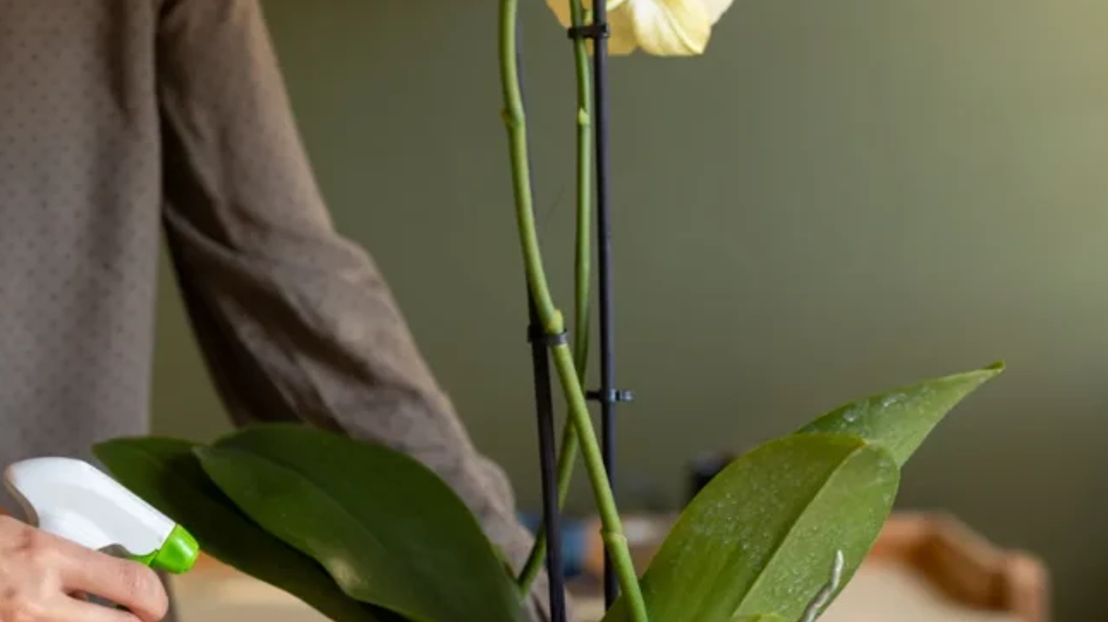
the white spray nozzle depth estimate - 46.0 inches.
camera-to-pixel (62, 548) distance - 45.2 inches.
pixel (62, 548) / the white spray nozzle at (98, 512) distance - 1.1 inches.
which farther pixel (717, 523) or pixel (282, 399) - Pixel (282, 399).
